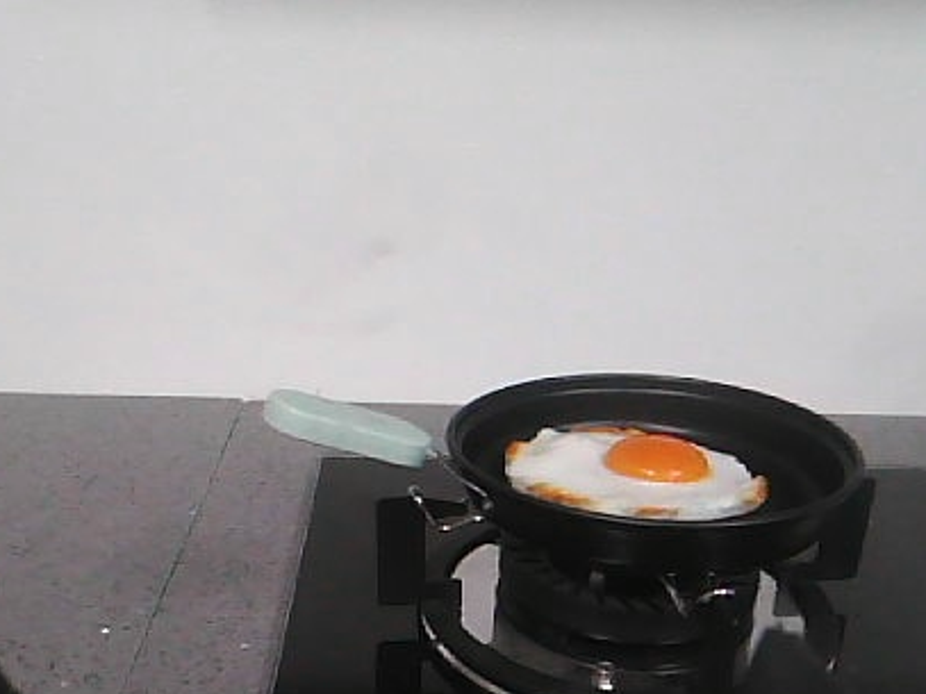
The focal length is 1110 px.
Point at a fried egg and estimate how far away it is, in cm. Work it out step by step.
Pixel: (617, 472)
Opposite edges: (505, 456), (767, 489)
Size in the image = √((767 - 505)² + (489 - 456)²) = 264 px
Physical size ≈ 10.8 cm
Distance = focal length · physical size / size in the image = 1110 · 10.8 / 264 = 45.4 cm
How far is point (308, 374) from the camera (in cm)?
73.6
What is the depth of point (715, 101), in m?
0.655
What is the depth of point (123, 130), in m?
0.664
